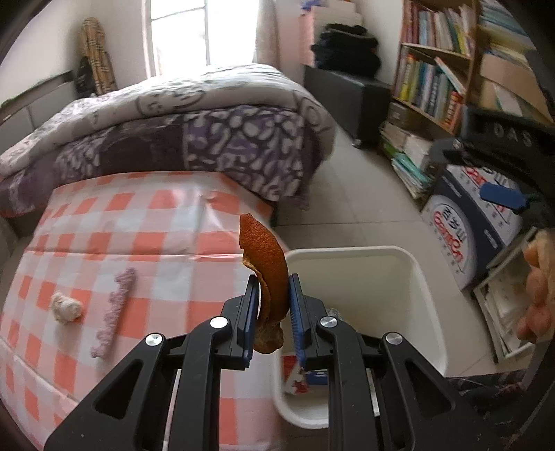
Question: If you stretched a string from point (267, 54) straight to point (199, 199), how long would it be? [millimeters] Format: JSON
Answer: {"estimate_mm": 2117}

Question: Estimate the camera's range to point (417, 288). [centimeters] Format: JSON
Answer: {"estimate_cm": 25}

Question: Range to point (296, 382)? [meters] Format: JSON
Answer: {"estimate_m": 0.33}

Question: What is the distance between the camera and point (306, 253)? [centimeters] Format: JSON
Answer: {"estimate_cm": 28}

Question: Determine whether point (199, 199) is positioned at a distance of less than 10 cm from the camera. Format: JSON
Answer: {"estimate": false}

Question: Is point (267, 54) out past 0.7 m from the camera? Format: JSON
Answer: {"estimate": true}

